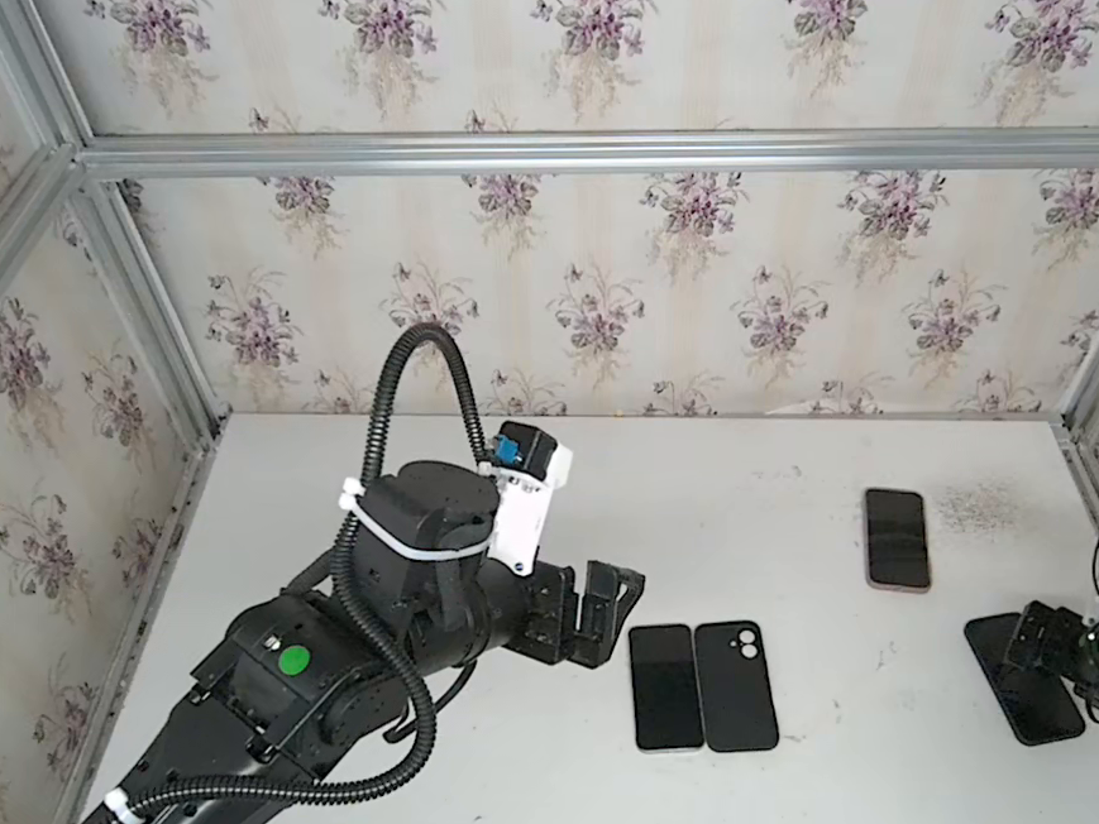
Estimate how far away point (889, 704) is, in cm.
97.7
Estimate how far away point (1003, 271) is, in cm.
114.0
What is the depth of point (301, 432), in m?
1.246
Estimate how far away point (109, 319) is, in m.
1.066
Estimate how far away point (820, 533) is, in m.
1.110
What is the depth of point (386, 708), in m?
0.472
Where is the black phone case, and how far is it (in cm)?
(739, 693), 97.9 cm
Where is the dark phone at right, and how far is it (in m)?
(892, 518), 1.140 m
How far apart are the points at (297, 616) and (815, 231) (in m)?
0.846
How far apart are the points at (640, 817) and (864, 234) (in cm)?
72.0
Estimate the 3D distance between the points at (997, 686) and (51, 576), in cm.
99.2
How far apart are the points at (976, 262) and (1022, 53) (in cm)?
25.0
